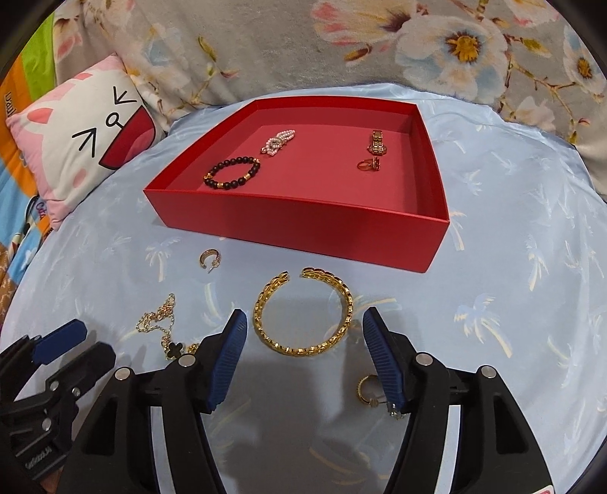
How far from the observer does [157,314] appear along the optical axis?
0.148 meters

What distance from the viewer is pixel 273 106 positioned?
0.308 meters

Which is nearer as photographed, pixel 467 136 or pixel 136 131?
pixel 467 136

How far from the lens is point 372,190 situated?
207mm

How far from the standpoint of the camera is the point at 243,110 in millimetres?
285

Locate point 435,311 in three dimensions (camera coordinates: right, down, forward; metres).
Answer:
(0.083, 0.035, 0.130)

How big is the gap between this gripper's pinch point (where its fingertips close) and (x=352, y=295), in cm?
3.5

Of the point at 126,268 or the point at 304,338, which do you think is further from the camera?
the point at 126,268

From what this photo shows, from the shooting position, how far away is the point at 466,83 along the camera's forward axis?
0.880 ft

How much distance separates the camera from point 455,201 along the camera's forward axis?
0.622 ft

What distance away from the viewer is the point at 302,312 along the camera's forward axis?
0.142 m

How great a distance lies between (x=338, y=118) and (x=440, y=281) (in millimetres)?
269

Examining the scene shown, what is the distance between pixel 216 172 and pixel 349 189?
16.0 cm

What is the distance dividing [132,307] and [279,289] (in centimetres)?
12.7

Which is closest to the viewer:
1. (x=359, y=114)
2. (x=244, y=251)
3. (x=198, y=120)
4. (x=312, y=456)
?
(x=312, y=456)

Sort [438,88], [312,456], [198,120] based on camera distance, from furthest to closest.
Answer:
[198,120] → [438,88] → [312,456]

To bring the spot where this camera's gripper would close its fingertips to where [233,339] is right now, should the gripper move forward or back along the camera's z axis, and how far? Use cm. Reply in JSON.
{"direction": "back", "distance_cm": 3.4}

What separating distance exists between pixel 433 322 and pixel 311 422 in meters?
0.093

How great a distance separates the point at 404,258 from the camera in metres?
0.144

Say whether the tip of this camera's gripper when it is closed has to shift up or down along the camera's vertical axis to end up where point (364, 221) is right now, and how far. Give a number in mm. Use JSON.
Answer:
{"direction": "up", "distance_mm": 56}

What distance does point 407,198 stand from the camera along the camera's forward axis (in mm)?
196

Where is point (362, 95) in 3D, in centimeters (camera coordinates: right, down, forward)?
(10.2, -28.3, 33.9)

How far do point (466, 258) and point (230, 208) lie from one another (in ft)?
0.590

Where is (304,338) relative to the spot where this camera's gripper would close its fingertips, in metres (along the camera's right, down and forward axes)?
(-0.001, 0.011, 0.002)

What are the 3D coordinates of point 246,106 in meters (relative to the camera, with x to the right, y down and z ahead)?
(-0.086, -0.218, 0.288)

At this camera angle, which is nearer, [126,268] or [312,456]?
[312,456]

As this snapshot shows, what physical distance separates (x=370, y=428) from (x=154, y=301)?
17.3 cm
